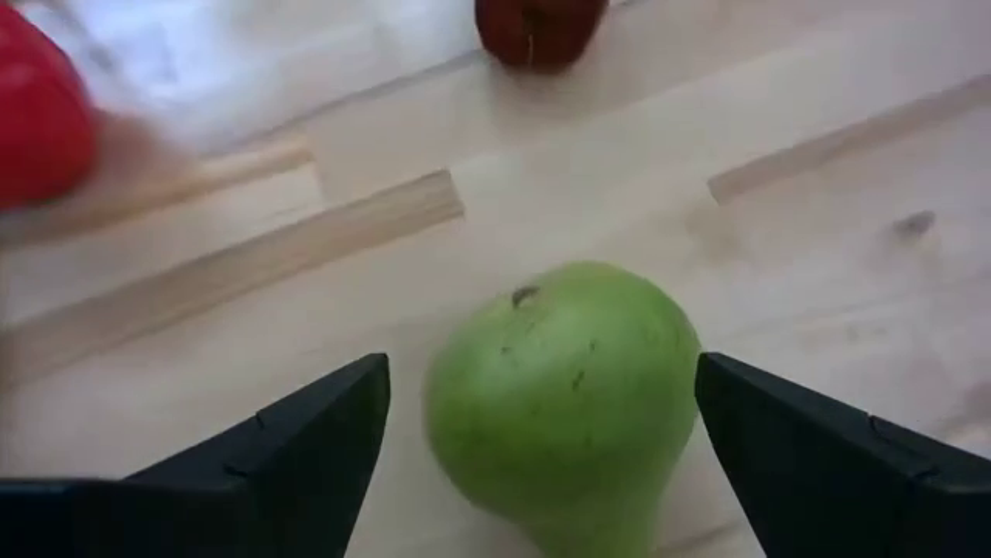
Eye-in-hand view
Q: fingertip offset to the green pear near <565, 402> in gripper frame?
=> 0.6cm to the right; 1.2cm down; 0.6cm forward.
